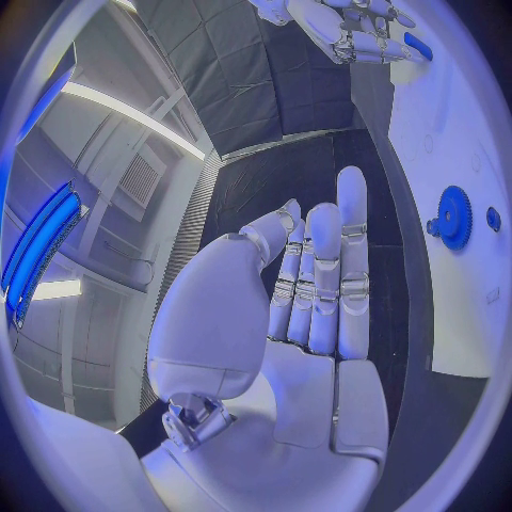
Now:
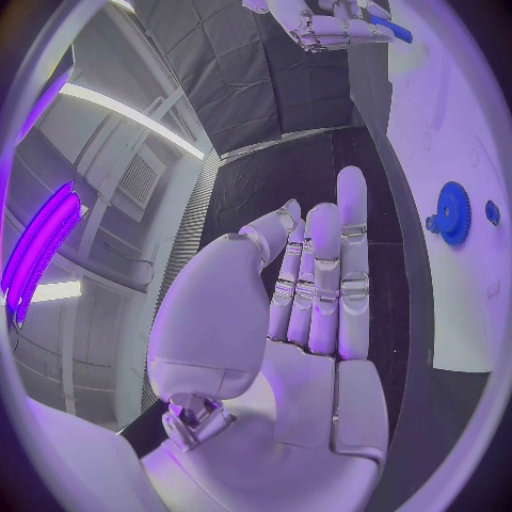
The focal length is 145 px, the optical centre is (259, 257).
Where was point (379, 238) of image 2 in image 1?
[378, 241]
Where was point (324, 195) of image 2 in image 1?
[325, 196]
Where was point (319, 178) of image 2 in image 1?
[320, 180]
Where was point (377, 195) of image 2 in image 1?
[377, 198]
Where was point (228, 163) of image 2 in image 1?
[229, 164]
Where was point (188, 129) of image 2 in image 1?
[189, 129]
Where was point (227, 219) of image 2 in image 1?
[228, 219]
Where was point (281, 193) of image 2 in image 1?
[281, 194]
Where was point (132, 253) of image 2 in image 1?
[133, 252]
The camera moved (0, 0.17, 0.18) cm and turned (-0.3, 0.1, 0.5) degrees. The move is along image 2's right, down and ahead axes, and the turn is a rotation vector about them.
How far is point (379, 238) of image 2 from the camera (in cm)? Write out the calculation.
In image 1: (378, 241)
Lens distortion: too large to triangulate
Estimated depth ≈ 68.6 cm
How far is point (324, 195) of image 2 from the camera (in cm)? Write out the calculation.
In image 1: (325, 196)
Lens distortion: too large to triangulate
Estimated depth ≈ 86.9 cm
